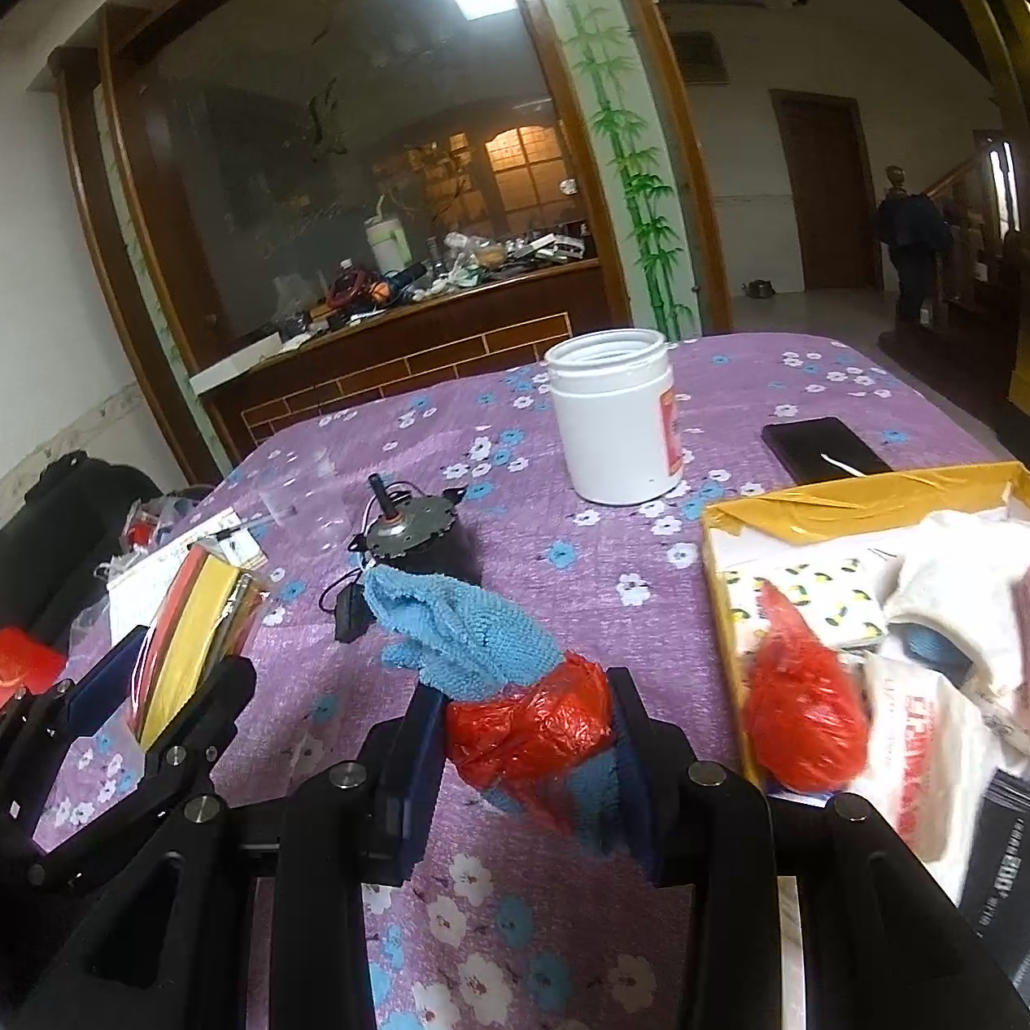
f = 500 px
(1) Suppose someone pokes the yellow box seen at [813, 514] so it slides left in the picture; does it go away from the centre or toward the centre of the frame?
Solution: Toward the centre.
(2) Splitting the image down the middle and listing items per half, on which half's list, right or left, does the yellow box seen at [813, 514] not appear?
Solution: Left.
